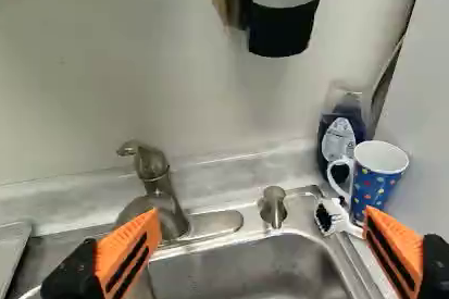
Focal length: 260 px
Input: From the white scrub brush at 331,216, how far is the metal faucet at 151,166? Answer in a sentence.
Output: The distance is about 310 millimetres.
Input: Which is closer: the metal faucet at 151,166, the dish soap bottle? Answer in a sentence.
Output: I'd say the metal faucet.
